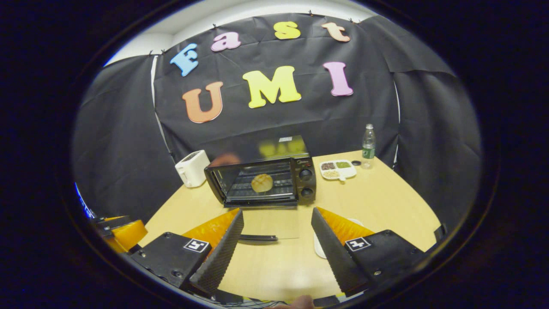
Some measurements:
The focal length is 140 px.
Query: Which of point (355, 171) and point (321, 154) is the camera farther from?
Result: point (321, 154)
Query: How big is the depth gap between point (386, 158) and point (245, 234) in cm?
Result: 50.0
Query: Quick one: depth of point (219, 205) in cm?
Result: 50.5
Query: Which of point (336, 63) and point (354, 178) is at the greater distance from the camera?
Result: point (336, 63)
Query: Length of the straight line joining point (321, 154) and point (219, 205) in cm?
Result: 72.8
